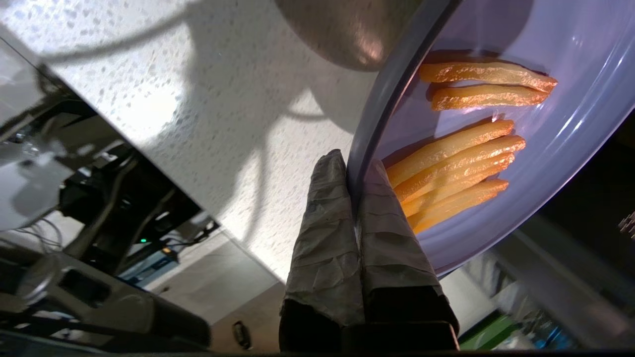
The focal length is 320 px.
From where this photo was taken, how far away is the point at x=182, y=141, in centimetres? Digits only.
23.2
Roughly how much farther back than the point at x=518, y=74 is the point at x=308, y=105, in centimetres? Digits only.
10.3
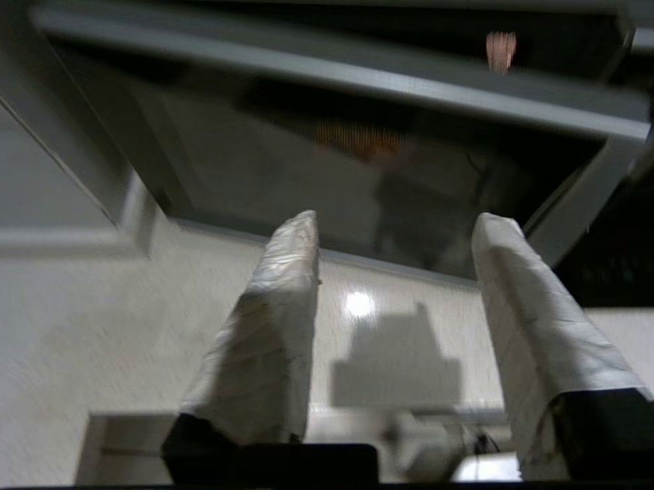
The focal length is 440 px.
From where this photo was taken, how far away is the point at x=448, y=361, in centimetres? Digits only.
45.5
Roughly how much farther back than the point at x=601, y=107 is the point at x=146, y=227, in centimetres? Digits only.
25.5
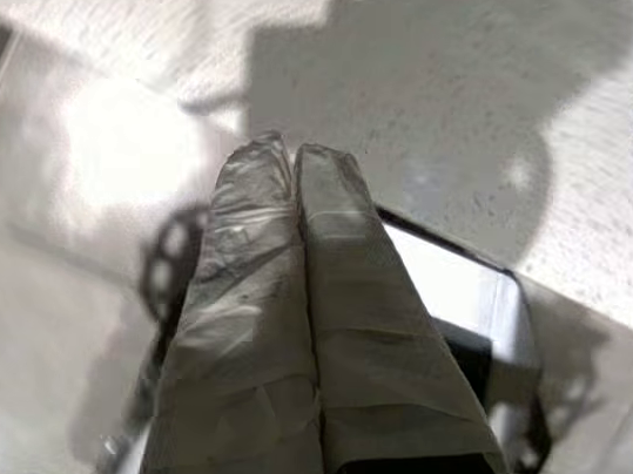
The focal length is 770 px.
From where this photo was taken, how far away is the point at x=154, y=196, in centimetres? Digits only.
120.9
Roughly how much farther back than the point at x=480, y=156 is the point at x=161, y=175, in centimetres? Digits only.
80.8
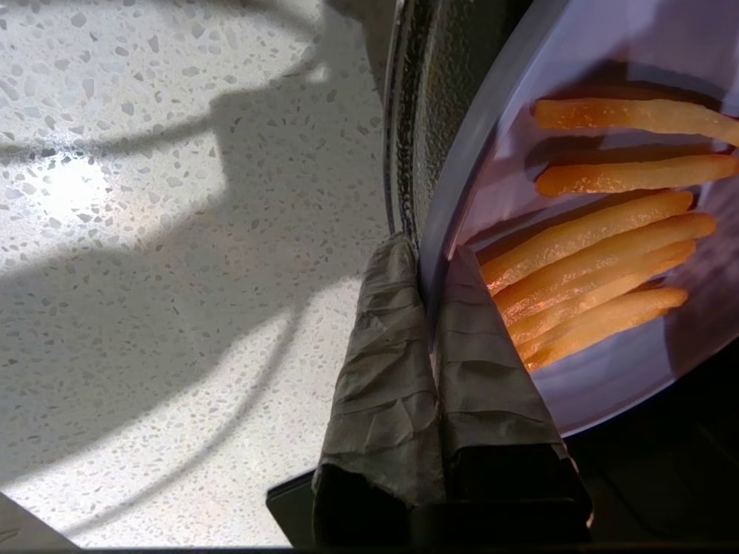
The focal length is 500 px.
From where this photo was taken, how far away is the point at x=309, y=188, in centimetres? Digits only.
19.6
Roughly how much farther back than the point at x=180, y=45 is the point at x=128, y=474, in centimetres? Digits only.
10.3
